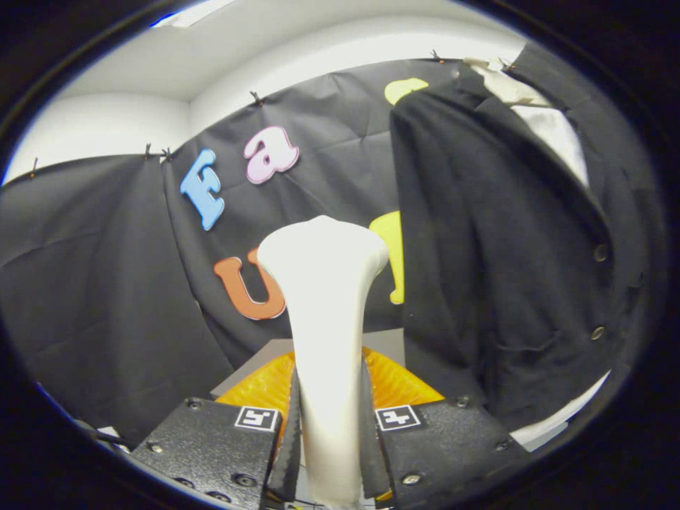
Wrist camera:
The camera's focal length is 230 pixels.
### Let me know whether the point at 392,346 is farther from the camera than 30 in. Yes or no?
No

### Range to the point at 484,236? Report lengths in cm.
The camera is 20.2 cm from the point at 484,236.

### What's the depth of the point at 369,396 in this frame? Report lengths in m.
Around 0.080 m.

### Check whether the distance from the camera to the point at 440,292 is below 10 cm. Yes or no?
No

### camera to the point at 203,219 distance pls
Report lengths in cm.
About 72.3 cm.

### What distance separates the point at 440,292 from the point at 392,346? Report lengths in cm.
Straight line: 26.2 cm.

